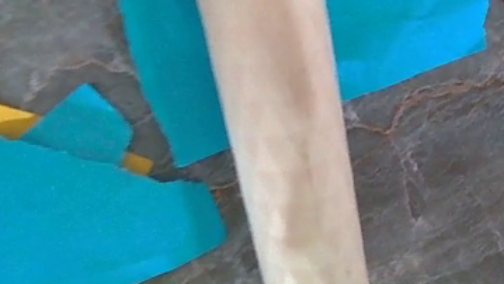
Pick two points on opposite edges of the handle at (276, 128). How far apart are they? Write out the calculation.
Physical size: about 2.1 cm
Edge pixels: (230, 139), (342, 113)
Size in the image = sqrt((342 - 230)^2 + (139 - 113)^2) = 115 px
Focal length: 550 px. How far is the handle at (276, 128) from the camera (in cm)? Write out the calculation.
Depth = focal length * physical size / size in the image = 550 * 2.1 / 115 = 10.0 cm
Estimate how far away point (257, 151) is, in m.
0.099
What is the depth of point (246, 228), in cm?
11.9
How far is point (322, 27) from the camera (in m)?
0.100
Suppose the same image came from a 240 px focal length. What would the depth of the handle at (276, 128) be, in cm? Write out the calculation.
Depth = focal length * physical size / size in the image = 240 * 2.1 / 115 = 4.4 cm
